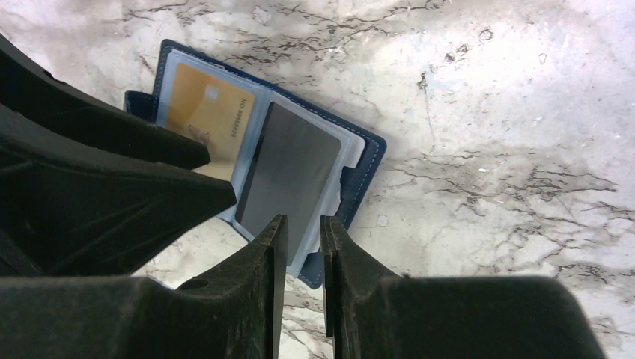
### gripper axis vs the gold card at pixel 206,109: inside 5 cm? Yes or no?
No.

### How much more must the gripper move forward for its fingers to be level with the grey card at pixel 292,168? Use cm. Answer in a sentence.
That'd be 4.6 cm.

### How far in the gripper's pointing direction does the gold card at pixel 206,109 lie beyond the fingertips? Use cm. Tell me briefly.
8.1 cm forward.

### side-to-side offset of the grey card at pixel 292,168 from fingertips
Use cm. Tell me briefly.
0.9 cm left or so.

